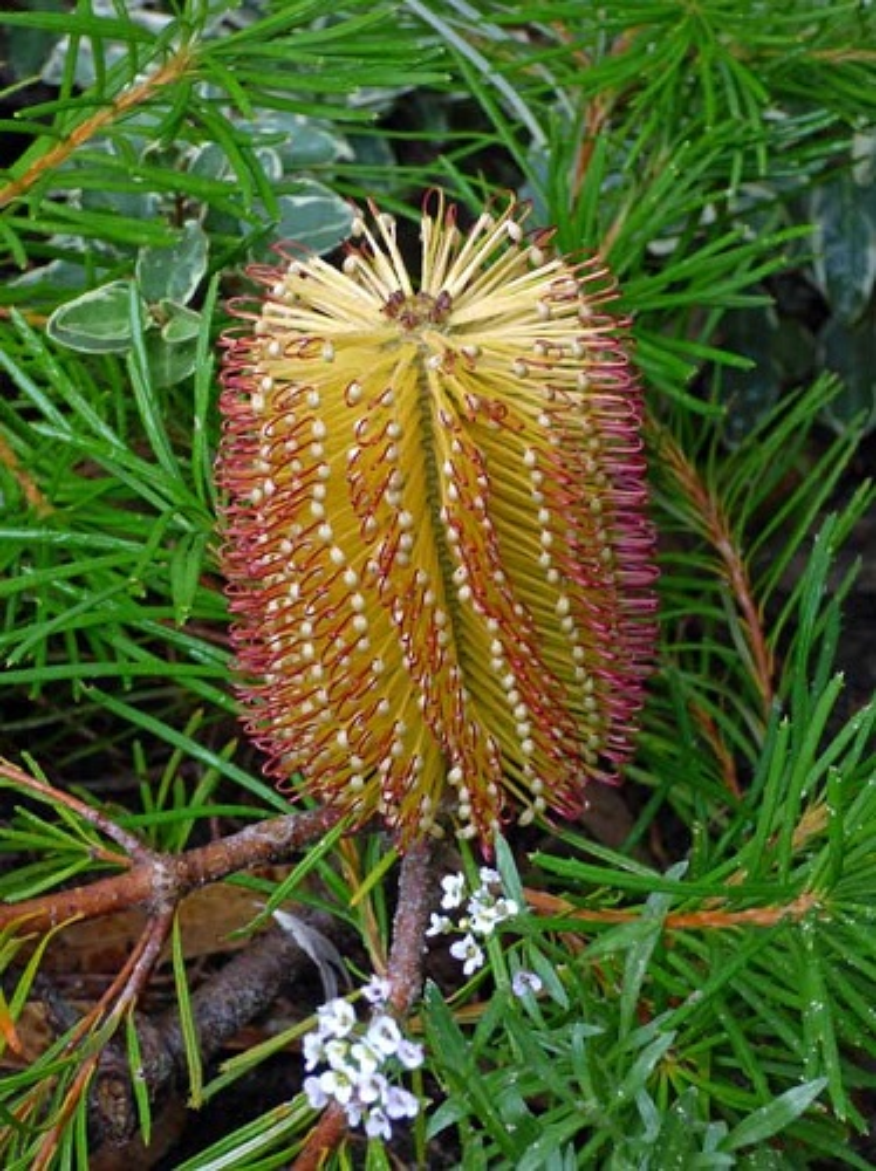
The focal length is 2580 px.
How much is the width of the grey-green leaf seen at 94,322? Tell me briefly. Somewhere near 0.014 meters.
How much is the width of the brown branch seen at 209,1026? Tell me briefly. Somewhere near 0.013 meters.
How much is the width of the white flower cluster seen at 361,1064? Tell me briefly. Somewhere near 0.022 meters.
Depth comparison between the white flower cluster seen at 361,1064 and the grey-green leaf seen at 94,322: which is farther? Tell me briefly. The grey-green leaf, I'd say.
